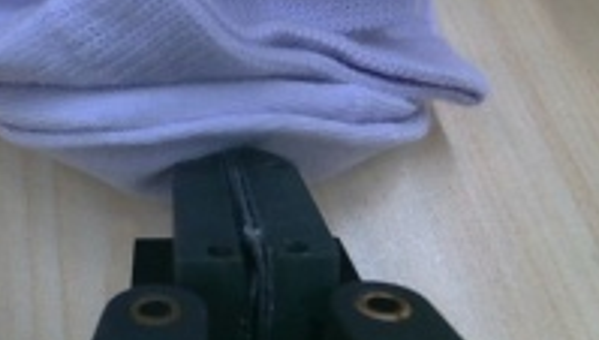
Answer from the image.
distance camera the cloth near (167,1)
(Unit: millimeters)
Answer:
It's about 81 millimeters away.
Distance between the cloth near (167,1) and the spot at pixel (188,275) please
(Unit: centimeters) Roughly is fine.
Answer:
Roughly 4 centimeters.
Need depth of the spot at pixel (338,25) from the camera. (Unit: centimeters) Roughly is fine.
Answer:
About 10 centimeters.
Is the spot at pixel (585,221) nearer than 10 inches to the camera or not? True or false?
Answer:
True.
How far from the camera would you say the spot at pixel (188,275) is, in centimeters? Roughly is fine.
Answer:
I'd estimate 7 centimeters.
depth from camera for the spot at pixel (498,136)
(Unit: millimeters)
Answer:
About 129 millimeters from the camera.
